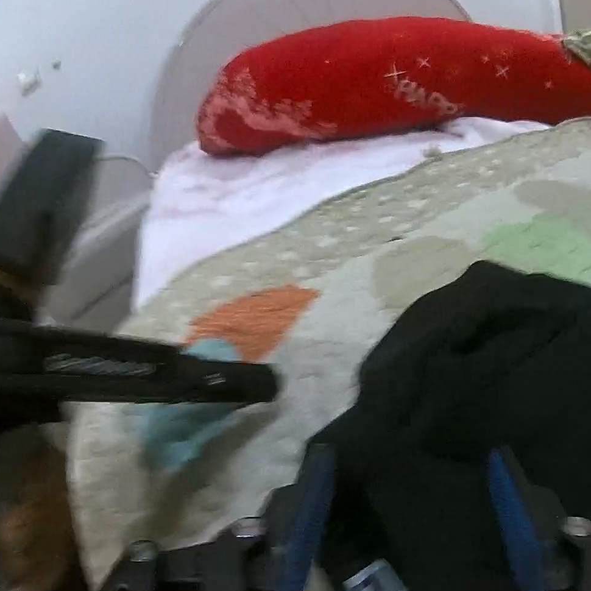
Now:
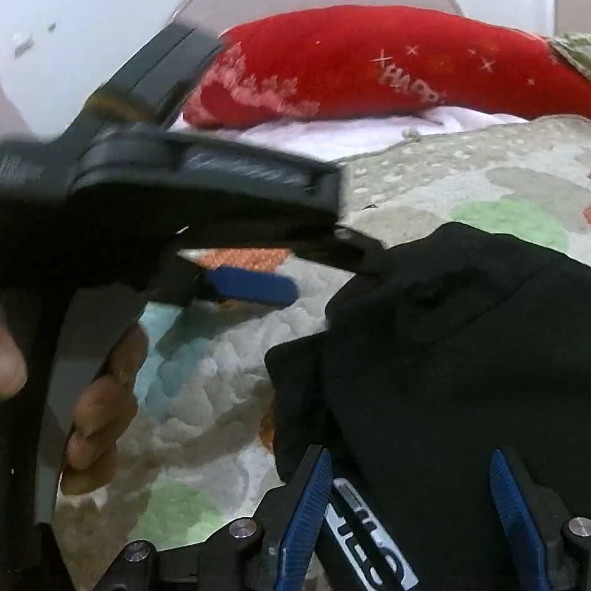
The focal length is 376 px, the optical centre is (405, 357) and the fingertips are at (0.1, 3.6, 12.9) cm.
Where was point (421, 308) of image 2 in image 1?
[453, 357]
